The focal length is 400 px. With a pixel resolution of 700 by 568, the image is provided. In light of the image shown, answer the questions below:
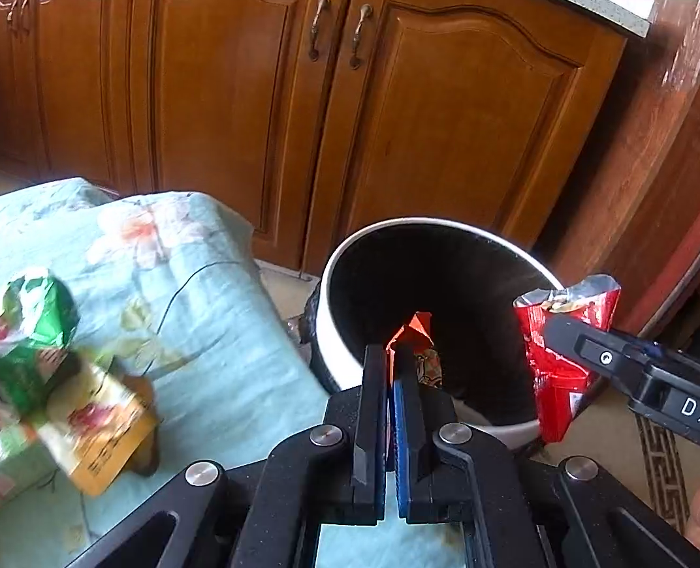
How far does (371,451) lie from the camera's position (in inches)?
3.14

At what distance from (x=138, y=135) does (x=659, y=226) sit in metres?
0.955

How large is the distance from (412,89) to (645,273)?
0.497 metres

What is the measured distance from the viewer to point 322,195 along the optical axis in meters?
0.682

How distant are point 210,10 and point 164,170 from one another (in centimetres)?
32.8

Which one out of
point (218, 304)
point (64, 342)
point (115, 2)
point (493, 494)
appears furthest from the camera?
point (115, 2)

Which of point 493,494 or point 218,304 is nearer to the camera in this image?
point 493,494

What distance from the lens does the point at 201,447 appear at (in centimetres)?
20.6

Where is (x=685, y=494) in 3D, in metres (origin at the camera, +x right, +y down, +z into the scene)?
(0.801, 0.558, 0.669)

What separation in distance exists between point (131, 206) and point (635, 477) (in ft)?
3.483

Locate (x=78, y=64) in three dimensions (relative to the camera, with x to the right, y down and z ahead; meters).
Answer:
(-0.582, -0.430, 0.635)

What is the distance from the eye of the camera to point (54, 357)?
168 millimetres

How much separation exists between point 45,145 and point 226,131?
0.573 metres

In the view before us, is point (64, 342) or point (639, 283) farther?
point (639, 283)

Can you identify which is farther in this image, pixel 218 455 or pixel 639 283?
pixel 639 283

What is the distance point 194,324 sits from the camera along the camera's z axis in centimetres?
25.5

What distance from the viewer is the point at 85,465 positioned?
5.97 inches

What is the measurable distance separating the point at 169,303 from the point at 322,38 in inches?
18.00

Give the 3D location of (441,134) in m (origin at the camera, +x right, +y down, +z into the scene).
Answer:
(0.134, -0.221, 0.572)

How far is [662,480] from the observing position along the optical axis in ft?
2.305

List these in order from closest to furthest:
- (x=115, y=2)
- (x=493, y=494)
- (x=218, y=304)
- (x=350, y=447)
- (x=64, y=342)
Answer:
(x=493, y=494)
(x=350, y=447)
(x=64, y=342)
(x=218, y=304)
(x=115, y=2)

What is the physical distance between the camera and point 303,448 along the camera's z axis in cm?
7.7

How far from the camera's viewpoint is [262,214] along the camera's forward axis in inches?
29.14
